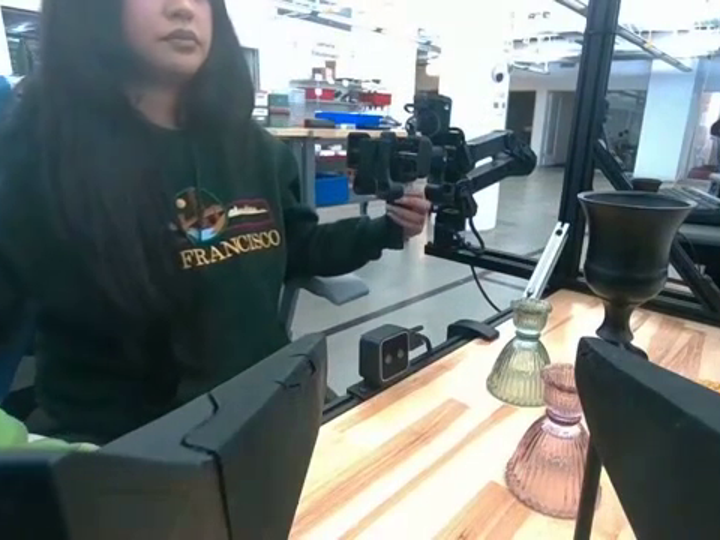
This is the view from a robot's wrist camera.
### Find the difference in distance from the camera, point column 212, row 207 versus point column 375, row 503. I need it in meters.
Approximately 0.25 metres.

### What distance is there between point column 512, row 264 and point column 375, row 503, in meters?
Approximately 0.59 metres.

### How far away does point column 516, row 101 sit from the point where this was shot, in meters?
Approximately 3.97 metres.

